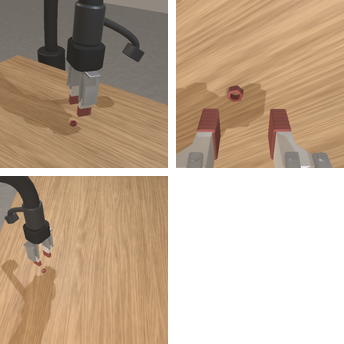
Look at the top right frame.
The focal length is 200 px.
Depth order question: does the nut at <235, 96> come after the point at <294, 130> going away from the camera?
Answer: no
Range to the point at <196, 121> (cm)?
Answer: ~20.3 centimetres
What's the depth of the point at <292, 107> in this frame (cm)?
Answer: ~19.5 centimetres
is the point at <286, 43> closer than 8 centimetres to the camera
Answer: no
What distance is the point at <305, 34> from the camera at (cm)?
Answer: ~14.9 centimetres
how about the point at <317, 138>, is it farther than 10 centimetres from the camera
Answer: yes
